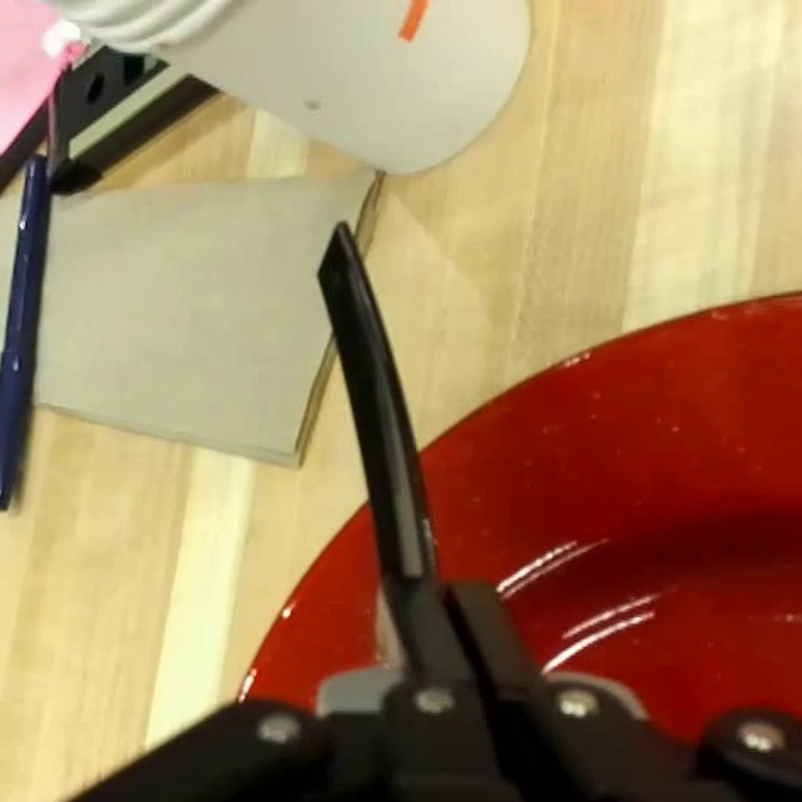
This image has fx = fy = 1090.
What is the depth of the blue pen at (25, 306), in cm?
42.8
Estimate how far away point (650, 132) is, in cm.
23.8
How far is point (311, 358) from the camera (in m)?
0.297
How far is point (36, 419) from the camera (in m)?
0.397
